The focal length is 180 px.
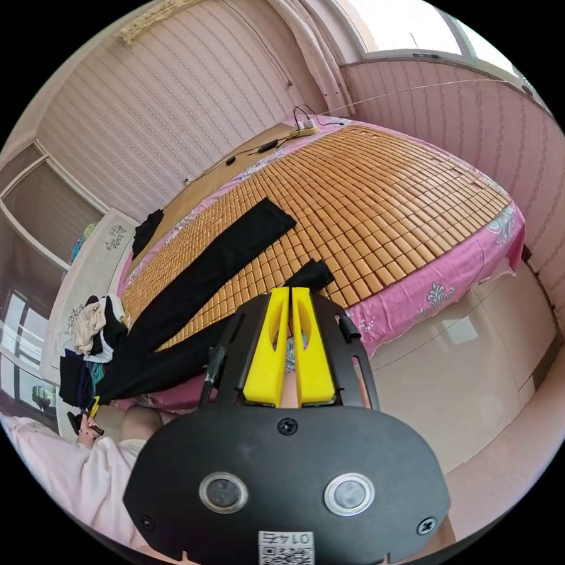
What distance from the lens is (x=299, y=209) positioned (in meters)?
0.47

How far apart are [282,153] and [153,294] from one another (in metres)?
0.94

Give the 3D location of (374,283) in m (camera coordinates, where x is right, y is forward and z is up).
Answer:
(0.159, 0.279, -0.001)

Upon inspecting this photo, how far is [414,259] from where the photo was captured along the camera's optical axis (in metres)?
0.26

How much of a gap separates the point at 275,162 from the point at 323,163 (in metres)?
0.30

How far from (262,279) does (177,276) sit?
0.40 metres

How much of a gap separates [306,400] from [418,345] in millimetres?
764

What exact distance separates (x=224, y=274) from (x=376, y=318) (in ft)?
1.26

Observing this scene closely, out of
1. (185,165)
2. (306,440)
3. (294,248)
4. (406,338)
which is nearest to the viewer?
(306,440)

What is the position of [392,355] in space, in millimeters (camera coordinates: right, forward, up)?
(438, 585, -290)

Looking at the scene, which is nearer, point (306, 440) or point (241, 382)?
point (306, 440)

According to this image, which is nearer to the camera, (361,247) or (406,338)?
(361,247)

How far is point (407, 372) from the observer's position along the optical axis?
0.53m

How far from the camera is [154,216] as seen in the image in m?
1.43

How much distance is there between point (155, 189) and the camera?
147.3cm

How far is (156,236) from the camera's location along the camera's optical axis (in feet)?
3.89

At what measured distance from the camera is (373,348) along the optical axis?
12.02 inches

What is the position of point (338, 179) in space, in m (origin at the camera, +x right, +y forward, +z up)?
(0.165, 0.464, 0.310)

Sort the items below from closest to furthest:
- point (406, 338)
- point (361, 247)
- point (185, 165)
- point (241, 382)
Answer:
point (241, 382)
point (361, 247)
point (406, 338)
point (185, 165)

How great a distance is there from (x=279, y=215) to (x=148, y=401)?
797 mm

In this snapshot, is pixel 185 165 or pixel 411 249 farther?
pixel 185 165

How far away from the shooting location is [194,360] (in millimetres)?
377

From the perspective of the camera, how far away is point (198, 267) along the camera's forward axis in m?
0.56
